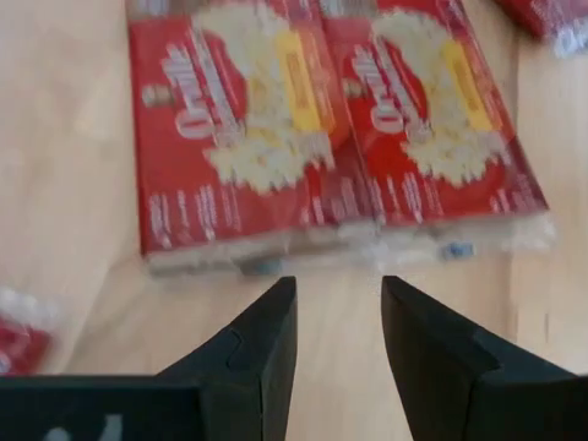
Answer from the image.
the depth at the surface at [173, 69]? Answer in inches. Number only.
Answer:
7.4
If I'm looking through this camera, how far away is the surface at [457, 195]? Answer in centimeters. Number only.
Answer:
18.7
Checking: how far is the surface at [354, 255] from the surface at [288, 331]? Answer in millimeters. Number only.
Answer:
113
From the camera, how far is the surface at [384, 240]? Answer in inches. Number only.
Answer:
7.6
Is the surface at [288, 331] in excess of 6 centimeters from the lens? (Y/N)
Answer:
Y
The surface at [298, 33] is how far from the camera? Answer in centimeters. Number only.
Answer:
20.5
